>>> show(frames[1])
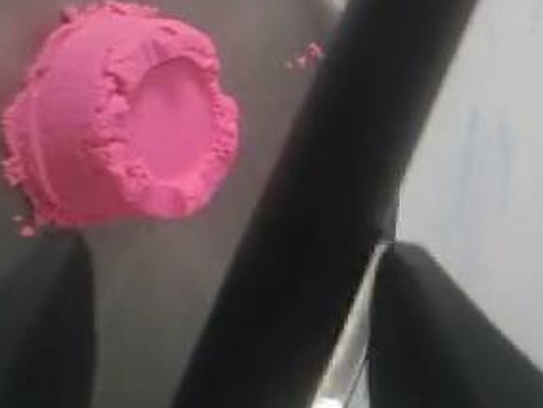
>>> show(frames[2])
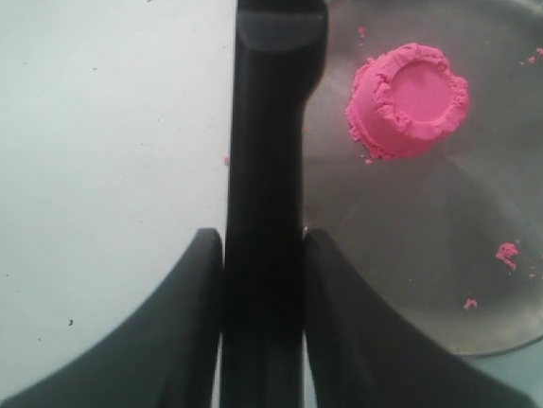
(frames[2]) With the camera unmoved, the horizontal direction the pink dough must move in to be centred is left.
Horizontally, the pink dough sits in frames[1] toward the left.
